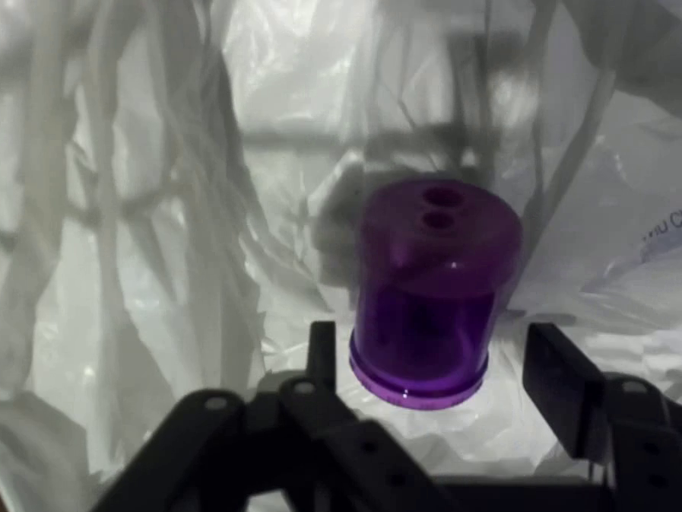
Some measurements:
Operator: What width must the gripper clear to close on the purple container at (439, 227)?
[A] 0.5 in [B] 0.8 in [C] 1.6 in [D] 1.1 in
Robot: [C]
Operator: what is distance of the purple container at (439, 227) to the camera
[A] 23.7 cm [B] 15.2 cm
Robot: [B]
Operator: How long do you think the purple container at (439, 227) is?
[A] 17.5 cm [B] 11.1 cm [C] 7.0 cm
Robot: [C]
